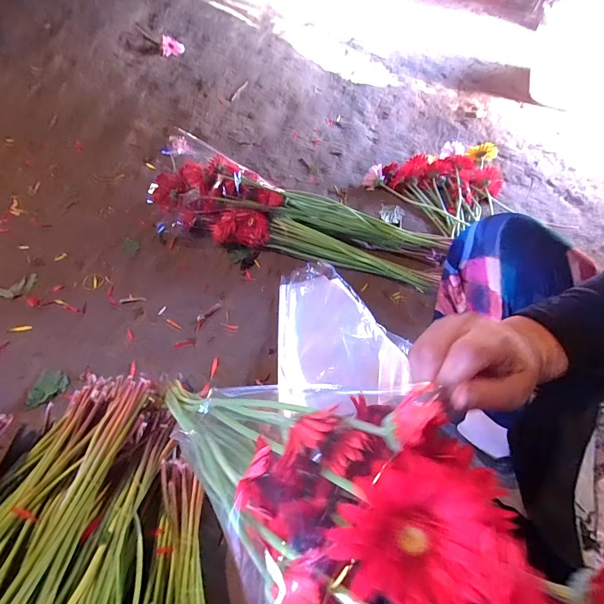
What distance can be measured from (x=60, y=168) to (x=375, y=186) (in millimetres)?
942

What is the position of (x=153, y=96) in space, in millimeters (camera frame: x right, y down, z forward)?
(-538, -741, 1251)

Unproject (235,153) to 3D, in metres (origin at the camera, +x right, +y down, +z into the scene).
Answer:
(-0.211, -0.476, 1.108)

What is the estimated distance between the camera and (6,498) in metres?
0.48

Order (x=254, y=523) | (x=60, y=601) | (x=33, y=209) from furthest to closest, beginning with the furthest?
1. (x=33, y=209)
2. (x=60, y=601)
3. (x=254, y=523)

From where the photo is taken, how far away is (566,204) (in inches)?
43.54

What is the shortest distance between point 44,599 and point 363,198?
3.426 feet

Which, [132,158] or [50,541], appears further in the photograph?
[132,158]

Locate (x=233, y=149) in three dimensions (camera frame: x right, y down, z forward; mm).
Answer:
(-220, -490, 1113)

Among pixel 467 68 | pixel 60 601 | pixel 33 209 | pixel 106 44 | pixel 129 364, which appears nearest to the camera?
pixel 60 601

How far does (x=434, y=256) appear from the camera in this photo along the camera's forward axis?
88.2cm

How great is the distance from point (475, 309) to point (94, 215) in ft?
3.15

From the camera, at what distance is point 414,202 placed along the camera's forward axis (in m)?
1.03

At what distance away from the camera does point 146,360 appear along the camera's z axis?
2.362 feet

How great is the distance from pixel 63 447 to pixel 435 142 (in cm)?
135.7

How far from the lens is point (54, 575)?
1.407ft

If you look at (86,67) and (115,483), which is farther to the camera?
(86,67)

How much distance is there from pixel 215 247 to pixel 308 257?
0.24 meters

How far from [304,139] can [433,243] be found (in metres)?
0.62

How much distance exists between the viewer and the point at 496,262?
39.4 cm

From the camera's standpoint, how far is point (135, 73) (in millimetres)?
1368

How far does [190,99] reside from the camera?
49.41 inches

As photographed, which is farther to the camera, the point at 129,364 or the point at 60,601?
the point at 129,364
